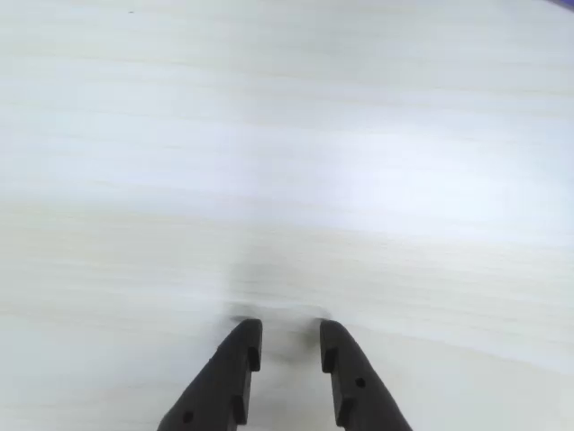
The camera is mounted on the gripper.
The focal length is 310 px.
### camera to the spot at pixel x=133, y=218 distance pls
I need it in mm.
127 mm.

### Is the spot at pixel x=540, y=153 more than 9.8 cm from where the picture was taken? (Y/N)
Y.

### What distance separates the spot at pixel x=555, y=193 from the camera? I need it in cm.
13.3 cm.

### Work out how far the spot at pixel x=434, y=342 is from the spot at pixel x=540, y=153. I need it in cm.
8.5 cm.

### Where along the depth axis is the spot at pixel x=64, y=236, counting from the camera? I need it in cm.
12.6 cm.

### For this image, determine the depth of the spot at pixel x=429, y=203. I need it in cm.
13.1 cm.

